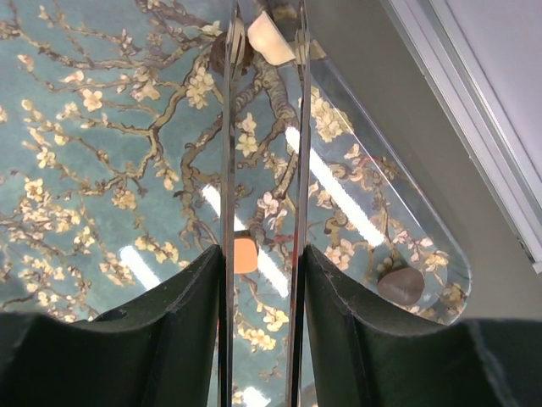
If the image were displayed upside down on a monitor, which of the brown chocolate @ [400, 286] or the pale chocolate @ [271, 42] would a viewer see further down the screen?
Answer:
The pale chocolate
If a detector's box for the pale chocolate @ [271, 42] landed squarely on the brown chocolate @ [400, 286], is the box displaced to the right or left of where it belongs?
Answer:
Right
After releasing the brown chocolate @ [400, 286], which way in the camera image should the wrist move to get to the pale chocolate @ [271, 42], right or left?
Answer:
Left
